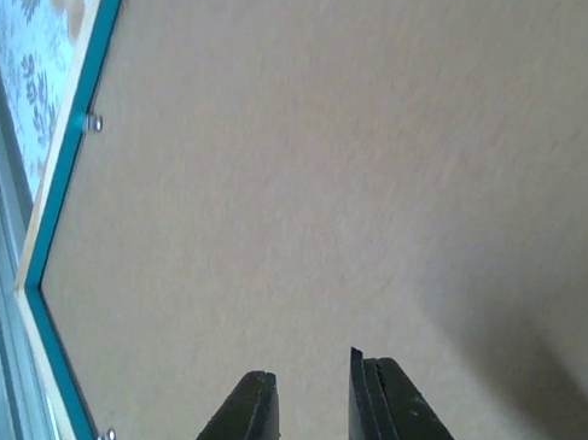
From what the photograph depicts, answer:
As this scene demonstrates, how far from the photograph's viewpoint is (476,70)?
10.7 cm

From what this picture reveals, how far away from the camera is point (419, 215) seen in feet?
0.386

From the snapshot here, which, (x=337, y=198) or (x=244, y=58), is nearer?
(x=337, y=198)

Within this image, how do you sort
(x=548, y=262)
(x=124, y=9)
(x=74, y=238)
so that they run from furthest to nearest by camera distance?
(x=74, y=238)
(x=124, y=9)
(x=548, y=262)

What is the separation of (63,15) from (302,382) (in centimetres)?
28.0

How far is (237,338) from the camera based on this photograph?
6.58 inches

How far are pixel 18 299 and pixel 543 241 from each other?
305 millimetres

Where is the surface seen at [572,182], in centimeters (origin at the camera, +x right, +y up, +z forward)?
(5.1, 0.7, 9.3)

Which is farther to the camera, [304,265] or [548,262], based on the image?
[304,265]

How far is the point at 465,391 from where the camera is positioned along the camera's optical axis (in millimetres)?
108

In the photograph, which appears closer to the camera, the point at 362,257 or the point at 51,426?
the point at 362,257

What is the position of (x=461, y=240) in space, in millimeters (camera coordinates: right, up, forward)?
(36, -4, 110)

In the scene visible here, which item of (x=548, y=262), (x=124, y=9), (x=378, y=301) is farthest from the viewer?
(x=124, y=9)

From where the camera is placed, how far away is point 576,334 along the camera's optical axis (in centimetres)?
9.3

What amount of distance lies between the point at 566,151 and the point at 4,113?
1.376 feet

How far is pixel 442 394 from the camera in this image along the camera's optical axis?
0.369 ft

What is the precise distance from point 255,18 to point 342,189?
0.066 m

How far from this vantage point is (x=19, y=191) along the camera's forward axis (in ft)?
1.208

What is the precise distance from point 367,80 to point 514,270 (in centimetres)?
5.8

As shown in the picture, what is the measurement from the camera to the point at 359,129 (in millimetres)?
130

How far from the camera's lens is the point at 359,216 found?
5.13 inches

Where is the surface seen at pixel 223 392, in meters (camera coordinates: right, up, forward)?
(-0.023, -0.057, 0.171)

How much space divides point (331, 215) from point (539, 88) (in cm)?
5.9
